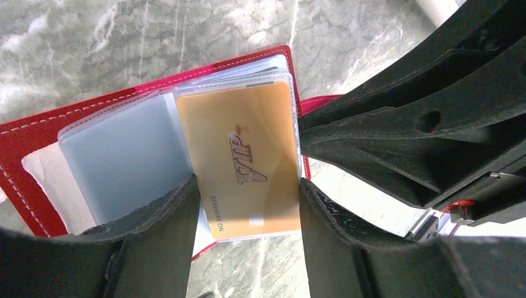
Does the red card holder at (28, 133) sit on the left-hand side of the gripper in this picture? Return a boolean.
True
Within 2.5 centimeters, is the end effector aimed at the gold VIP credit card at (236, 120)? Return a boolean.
False
